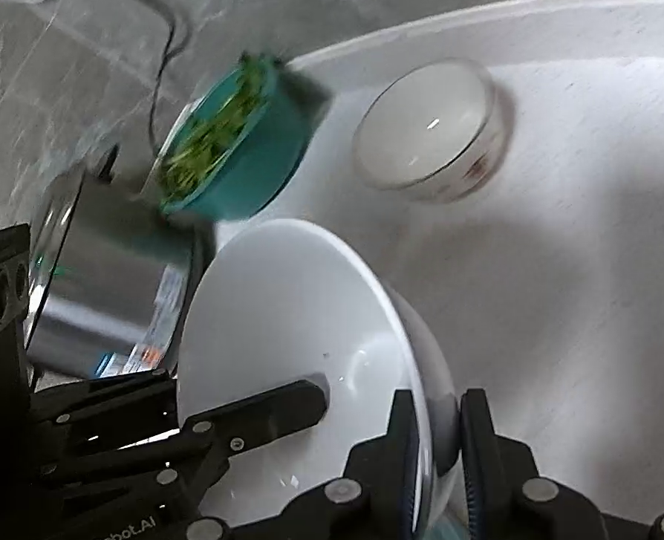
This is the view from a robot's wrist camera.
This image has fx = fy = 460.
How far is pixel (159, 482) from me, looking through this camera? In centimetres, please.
Roughly 11.4 cm
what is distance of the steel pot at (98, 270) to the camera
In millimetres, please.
Roughly 439 mm
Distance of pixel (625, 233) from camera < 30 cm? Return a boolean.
True
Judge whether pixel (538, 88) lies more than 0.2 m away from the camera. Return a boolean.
True
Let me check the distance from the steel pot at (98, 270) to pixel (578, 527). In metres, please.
Roughly 0.480 m
